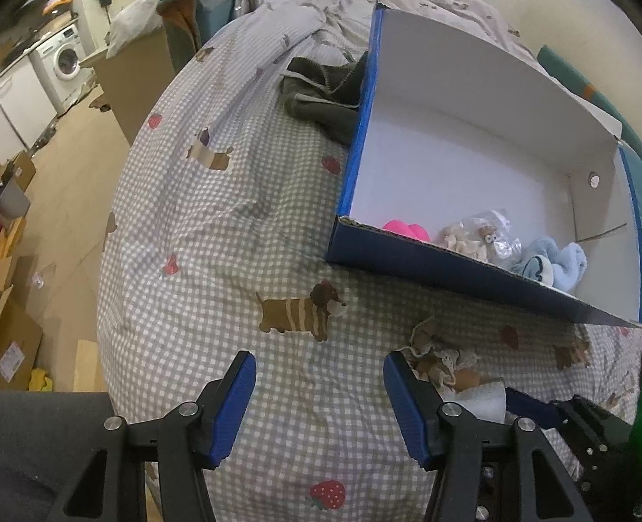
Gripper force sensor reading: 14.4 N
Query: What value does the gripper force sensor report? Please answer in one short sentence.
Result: The gripper force sensor reports 14.4 N.
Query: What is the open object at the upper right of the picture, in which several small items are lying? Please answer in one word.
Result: Box
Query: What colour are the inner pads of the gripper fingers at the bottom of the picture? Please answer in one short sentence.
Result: The inner pads of the gripper fingers are blue.
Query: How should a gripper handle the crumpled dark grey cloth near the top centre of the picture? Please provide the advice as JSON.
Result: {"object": "dark grey cloth", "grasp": "pinch a raised fold", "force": "gentle", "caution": "avoid gripping the patterned fabric beneath it"}
Query: how far away is the checked bedsheet @ (234, 231) from the camera in this shot
Use centimetres. Digits only.
Result: 23.0
